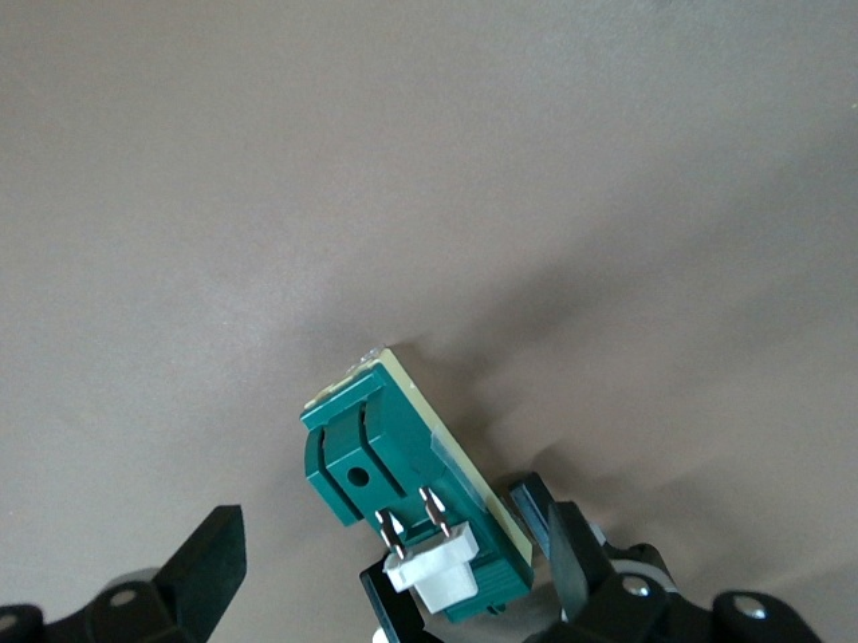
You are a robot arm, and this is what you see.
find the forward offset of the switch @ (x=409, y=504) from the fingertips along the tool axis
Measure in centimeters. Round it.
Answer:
4 centimeters
